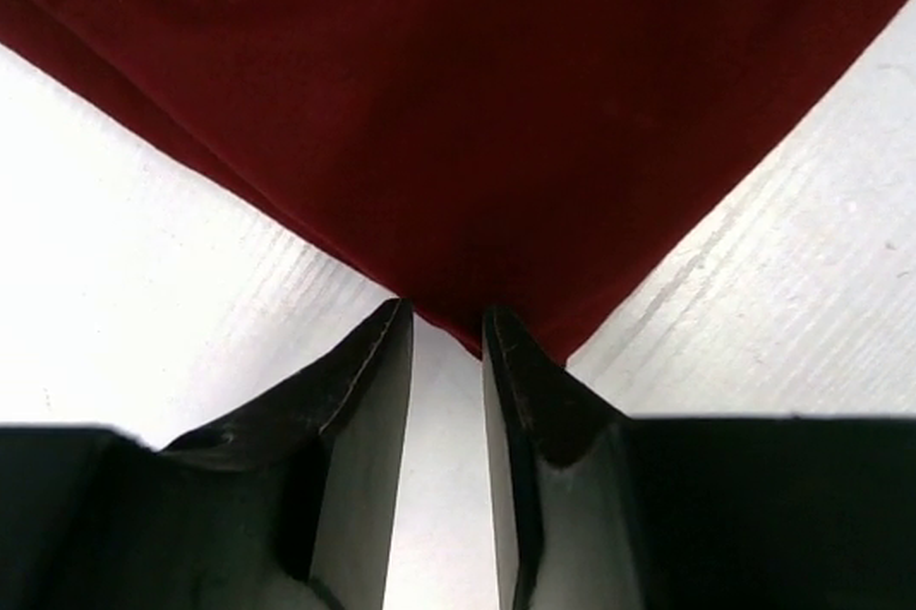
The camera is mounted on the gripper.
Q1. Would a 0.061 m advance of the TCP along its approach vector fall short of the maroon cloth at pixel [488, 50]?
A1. No.

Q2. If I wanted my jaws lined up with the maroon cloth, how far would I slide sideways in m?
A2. 0.009 m right.

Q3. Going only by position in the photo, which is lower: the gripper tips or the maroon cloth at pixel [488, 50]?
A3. The gripper tips.

